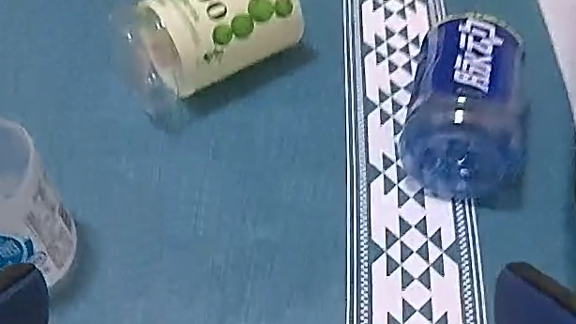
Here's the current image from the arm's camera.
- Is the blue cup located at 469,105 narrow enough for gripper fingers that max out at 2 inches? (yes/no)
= No
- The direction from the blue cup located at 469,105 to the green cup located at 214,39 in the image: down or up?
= up
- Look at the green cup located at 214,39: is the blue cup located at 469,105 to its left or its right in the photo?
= right
